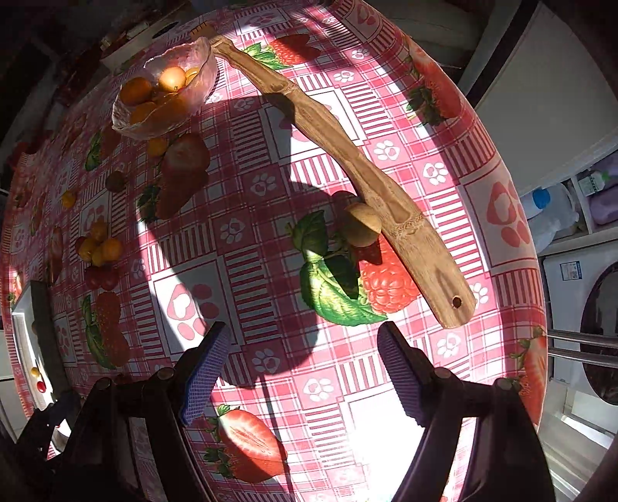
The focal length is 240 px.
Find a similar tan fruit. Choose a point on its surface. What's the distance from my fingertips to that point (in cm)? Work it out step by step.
Where the fingertips would meet: pixel (305, 328), depth ≈ 12.9 cm
Similar tan fruit: pixel (361, 225), depth ≈ 13.5 cm
Forward = object depth − fingertip depth = 13.5 − 12.9 = 0.6 cm
Right of the fingertips ≈ 3.3 cm
Down from the fingertips ≈ -5.9 cm
Straight-line distance = √(forward² + right² + down²) = √(0.6² + 3.3² + (-5.9)²) = 6.8 cm
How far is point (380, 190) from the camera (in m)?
0.147
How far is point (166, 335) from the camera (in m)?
0.163
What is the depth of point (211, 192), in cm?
17.1
